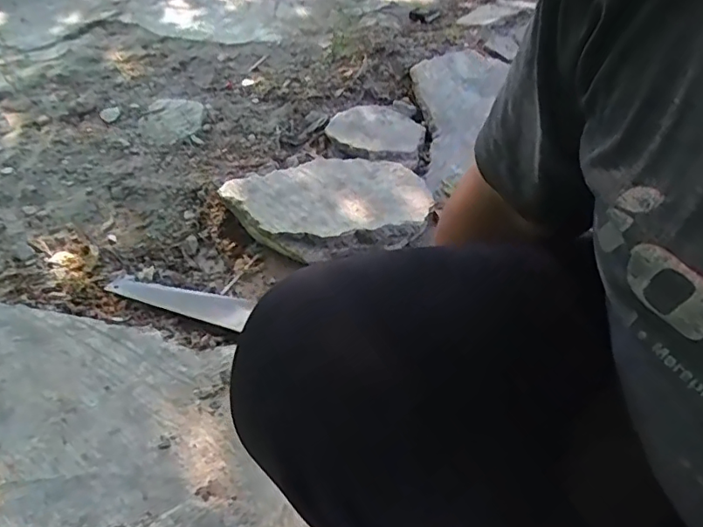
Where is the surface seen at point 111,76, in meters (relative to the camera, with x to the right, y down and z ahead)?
(-0.633, -0.494, 1.447)

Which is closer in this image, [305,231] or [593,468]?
[593,468]

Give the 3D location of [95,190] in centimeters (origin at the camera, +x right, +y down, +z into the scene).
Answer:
(-49.0, -14.0, 105.1)

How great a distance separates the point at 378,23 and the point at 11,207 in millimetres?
1186

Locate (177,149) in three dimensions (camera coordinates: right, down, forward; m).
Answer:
(-0.368, -0.241, 1.161)

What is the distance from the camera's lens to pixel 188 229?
0.987 m

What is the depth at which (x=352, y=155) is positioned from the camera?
1.130 meters

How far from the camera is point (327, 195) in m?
0.979

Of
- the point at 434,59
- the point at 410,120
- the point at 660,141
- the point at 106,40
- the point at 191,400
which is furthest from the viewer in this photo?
the point at 106,40

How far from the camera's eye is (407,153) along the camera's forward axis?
1148 millimetres

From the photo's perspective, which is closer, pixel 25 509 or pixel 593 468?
pixel 593 468

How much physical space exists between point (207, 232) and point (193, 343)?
0.800ft

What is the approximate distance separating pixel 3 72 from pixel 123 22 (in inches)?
20.67

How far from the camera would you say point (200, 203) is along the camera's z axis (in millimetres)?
1027

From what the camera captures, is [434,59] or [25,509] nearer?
[25,509]

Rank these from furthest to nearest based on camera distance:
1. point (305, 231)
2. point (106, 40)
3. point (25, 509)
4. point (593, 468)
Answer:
point (106, 40) > point (305, 231) > point (25, 509) > point (593, 468)

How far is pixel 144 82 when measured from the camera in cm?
141.2

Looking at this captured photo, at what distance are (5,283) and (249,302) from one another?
39.1 centimetres

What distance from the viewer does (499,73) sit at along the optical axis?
1382 millimetres

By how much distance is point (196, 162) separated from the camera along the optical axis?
1.147 m

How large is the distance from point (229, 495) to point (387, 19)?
4.936ft

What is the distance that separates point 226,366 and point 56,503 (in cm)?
25.7

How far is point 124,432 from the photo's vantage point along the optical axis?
2.317ft
